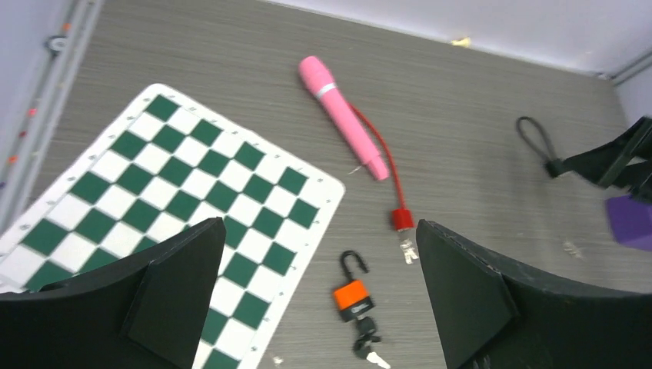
- What about the orange padlock, within 0.4 metres of the jaw tips? Yes or no?
= Yes.
- What about the small metal key at column 363, row 350, within 0.1 metres of the jaw tips? Yes or no?
= No.
